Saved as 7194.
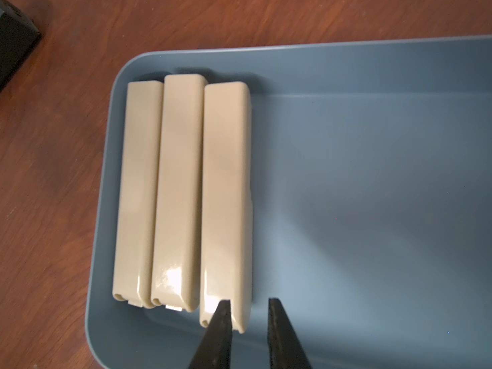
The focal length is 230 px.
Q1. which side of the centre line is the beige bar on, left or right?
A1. Left.

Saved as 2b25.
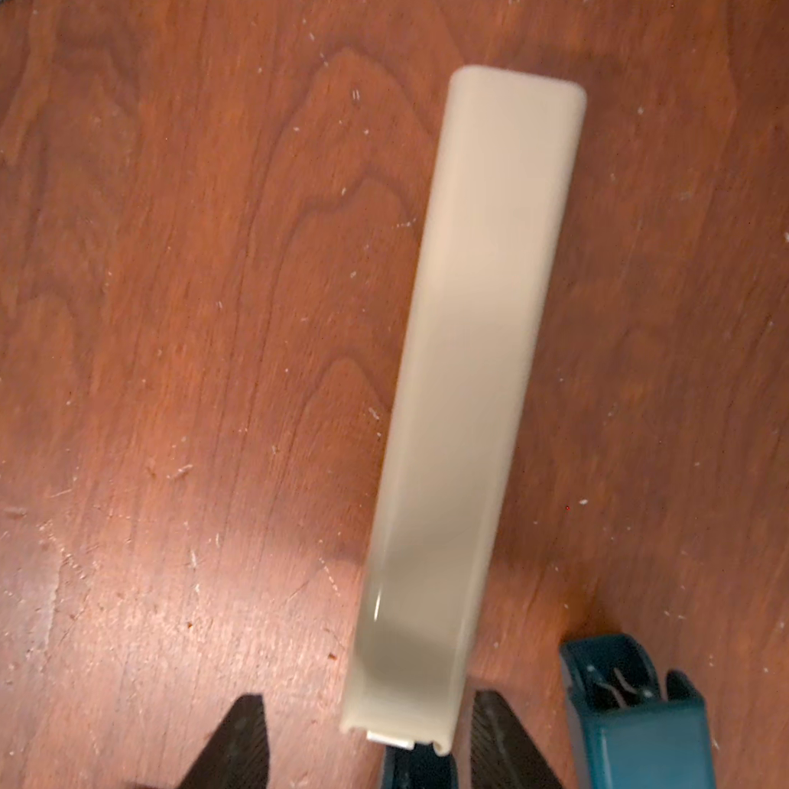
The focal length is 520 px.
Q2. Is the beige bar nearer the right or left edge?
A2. Right.

